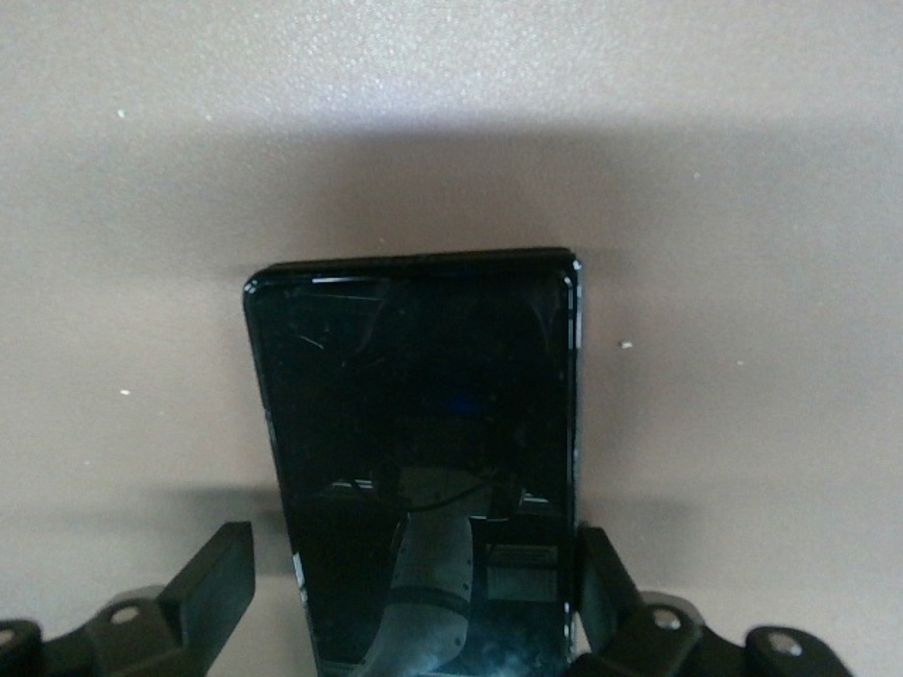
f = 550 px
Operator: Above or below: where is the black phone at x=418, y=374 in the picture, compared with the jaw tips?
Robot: In the picture, the black phone at x=418, y=374 is above the jaw tips.
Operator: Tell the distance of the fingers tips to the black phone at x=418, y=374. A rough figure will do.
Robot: Around 3 in, I'd say.
